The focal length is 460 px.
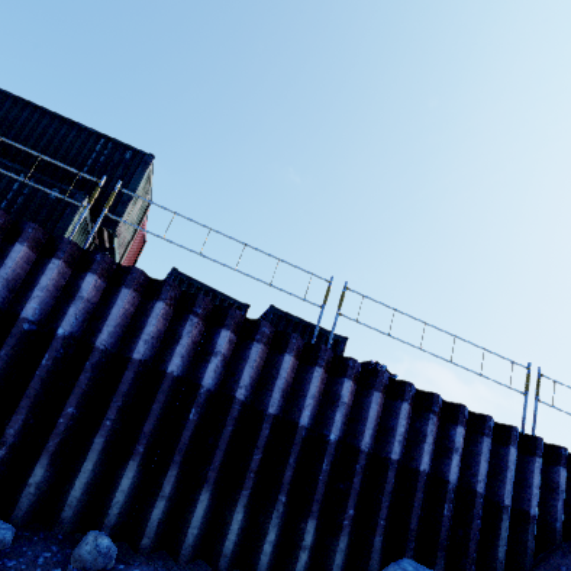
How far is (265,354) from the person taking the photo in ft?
22.4

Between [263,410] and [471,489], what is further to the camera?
[471,489]

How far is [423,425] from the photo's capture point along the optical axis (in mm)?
7173

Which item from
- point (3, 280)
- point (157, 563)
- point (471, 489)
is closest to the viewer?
point (157, 563)

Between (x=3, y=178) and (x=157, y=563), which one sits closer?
(x=157, y=563)

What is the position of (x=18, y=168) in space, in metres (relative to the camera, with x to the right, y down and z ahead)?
(-5.99, -2.56, 10.24)

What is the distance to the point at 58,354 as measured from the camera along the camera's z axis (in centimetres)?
579

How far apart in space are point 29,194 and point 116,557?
26.5 ft

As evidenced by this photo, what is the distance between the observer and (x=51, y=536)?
4.96m

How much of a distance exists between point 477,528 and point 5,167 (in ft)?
37.7

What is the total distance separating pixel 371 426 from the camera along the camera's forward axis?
22.4 ft

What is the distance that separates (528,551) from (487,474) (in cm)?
118

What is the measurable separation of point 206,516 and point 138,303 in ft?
9.88

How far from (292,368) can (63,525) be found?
3549mm

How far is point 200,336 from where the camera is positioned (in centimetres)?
661

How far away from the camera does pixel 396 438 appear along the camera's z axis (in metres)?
6.89

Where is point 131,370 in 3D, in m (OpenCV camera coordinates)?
(-2.06, 1.15, 5.99)

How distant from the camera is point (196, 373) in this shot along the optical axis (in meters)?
6.36

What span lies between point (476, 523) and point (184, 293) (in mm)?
5514

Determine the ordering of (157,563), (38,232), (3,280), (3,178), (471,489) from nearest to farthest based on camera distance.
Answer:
(157,563)
(3,280)
(38,232)
(471,489)
(3,178)

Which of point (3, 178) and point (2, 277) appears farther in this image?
point (3, 178)

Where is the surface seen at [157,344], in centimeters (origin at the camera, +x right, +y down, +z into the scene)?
(-181, 85, 634)

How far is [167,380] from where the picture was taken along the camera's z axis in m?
6.10
